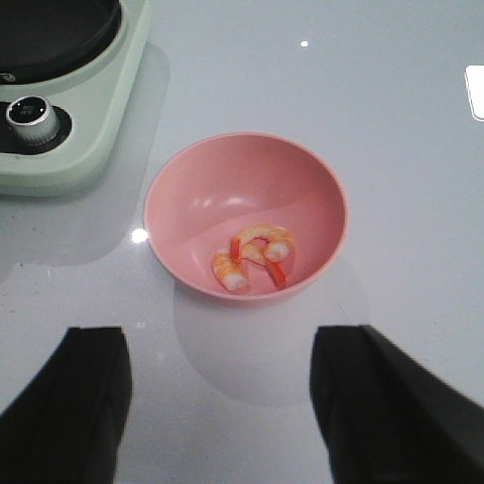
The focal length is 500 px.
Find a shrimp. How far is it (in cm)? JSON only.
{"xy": [228, 271], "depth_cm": 35.1}
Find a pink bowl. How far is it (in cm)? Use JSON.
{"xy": [233, 182], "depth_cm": 37.4}
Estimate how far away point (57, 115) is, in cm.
37.6
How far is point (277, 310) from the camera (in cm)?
35.0
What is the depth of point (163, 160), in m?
0.431
